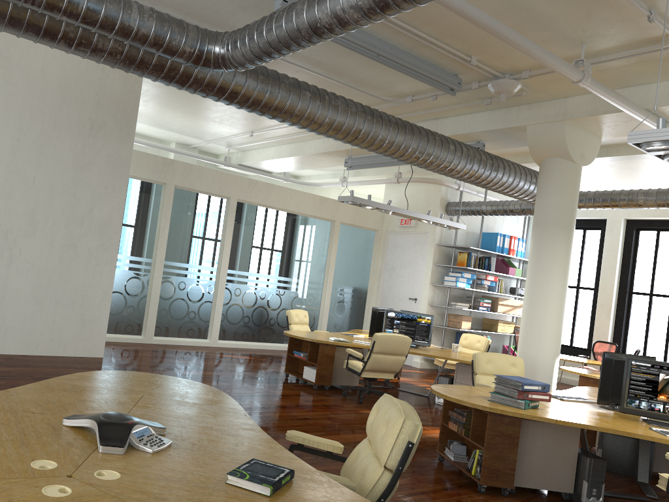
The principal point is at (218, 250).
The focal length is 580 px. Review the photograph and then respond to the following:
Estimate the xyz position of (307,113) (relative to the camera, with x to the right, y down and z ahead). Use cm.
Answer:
(99, -154, 650)

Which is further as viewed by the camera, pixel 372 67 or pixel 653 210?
pixel 653 210

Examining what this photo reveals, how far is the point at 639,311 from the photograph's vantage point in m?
17.9

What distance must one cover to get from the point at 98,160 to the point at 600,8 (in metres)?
6.27

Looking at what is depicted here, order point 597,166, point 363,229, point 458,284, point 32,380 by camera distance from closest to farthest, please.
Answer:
point 32,380, point 597,166, point 458,284, point 363,229

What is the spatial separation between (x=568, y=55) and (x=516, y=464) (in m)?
4.45

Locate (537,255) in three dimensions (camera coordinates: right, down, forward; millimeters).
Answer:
(4397, 59, 7996)

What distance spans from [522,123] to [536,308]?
2.58 meters

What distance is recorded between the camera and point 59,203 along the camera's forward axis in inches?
327

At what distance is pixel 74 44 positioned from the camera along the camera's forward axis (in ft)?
16.8

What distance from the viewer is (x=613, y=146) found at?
9485 millimetres

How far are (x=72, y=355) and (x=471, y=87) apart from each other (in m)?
6.65

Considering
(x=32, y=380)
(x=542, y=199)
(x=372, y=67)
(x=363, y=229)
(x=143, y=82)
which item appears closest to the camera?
(x=32, y=380)

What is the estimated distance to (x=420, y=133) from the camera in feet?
24.7

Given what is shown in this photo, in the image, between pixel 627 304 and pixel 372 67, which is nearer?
pixel 372 67

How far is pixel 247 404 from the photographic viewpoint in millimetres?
6954

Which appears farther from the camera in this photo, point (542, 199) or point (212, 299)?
point (212, 299)

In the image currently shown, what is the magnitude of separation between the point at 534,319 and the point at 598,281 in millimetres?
7268

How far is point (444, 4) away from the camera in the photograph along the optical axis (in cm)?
484

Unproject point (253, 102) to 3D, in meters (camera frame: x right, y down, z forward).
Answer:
(0.37, -1.58, 6.19)

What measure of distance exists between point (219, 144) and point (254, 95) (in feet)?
24.3

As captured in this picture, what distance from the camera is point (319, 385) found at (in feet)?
29.3

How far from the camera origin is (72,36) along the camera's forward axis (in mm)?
5067
